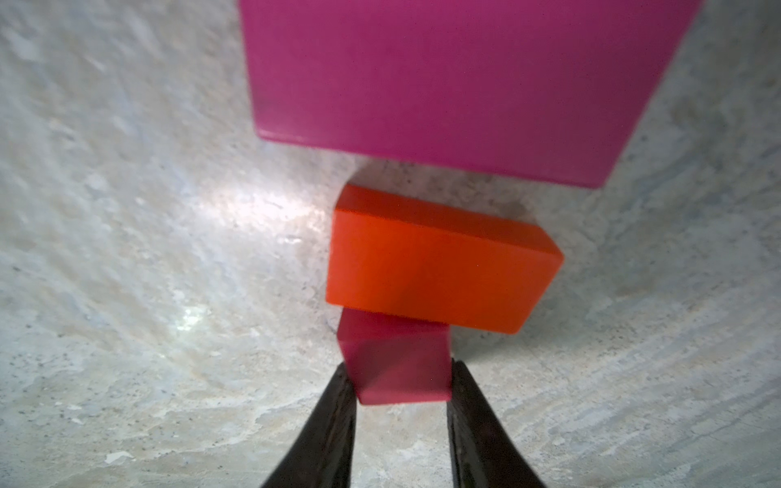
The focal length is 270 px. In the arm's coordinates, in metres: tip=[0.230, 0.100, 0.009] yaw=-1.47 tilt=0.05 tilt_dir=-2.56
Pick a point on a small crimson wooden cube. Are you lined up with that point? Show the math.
Small crimson wooden cube: at (393, 359)
Where the gripper would land: (398, 374)
Gap right in the picture ≈ -0.001 m
Gap up in the picture ≈ 0.025 m
Picture right, in the arm's axes = (cos(yaw), sin(yaw)) = (cos(-1.47), sin(-1.47)) = (0.101, -0.995)
Picture up, in the arm's axes = (-sin(yaw), cos(yaw)) = (0.995, 0.101)
Move = gap right × picture right + gap up × picture up = -0.001 × (0.101, -0.995) + 0.025 × (0.995, 0.101) = (0.025, 0.004) m
New position = tip + move = (0.230, 0.100) + (0.025, 0.004) = (0.255, 0.104) m
Length of the move = √(0.025² + 0.004²) = 0.025 m
Lined up (within 0.02 m)? 0.025 ≥ 0.02, so no
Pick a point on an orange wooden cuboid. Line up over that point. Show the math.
Orange wooden cuboid: at (435, 271)
Where the gripper would land: (398, 374)
Gap right in the picture ≈ 0.008 m
Gap up in the picture ≈ 0.053 m
Picture right, in the arm's axes = (cos(yaw), sin(yaw)) = (cos(-1.47), sin(-1.47)) = (0.101, -0.995)
Picture up, in the arm's axes = (-sin(yaw), cos(yaw)) = (0.995, 0.101)
Move = gap right × picture right + gap up × picture up = 0.008 × (0.101, -0.995) + 0.053 × (0.995, 0.101) = (0.054, -0.003) m
New position = tip + move = (0.230, 0.100) + (0.054, -0.003) = (0.284, 0.097) m
Length of the move = √(0.054² + (-0.003)²) = 0.054 m
Lined up before the move (within 0.02 m)? 0.054 ≥ 0.02, so no
